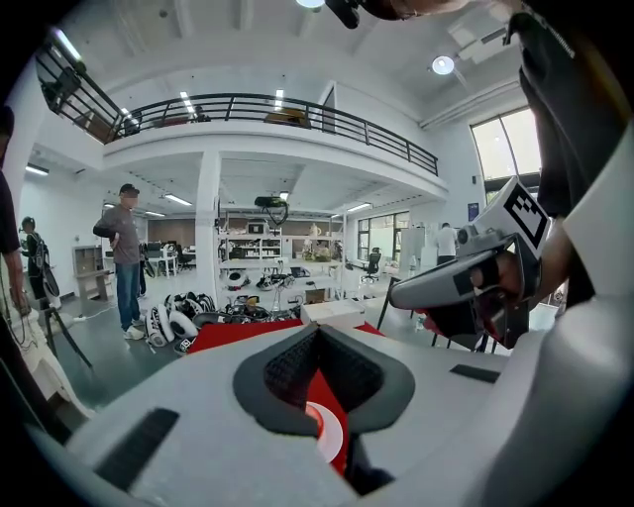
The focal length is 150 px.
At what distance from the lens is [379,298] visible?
3.011 metres

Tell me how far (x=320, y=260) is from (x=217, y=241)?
1.588m

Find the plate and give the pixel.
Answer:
(335, 436)

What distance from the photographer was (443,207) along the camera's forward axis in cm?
340.7

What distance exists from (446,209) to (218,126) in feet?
17.644

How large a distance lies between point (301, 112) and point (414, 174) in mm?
2647

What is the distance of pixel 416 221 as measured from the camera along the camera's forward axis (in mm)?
4272

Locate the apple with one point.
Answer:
[315,415]

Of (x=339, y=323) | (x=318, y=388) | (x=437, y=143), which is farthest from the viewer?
(x=437, y=143)

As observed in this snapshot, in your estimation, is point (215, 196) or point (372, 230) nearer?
point (215, 196)

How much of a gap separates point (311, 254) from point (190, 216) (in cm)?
664.4

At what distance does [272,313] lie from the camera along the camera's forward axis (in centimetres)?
203.5

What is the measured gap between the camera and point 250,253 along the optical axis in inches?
264.61

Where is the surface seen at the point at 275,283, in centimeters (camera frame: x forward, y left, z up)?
(217.6, 60.7, -48.7)

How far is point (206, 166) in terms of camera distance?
5.387ft

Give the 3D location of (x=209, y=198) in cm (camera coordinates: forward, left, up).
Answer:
(171.7, 144.8, 71.9)

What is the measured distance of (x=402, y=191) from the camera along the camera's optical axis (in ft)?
12.778

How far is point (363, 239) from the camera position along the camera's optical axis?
5.973m

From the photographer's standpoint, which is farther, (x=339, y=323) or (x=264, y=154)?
(x=264, y=154)
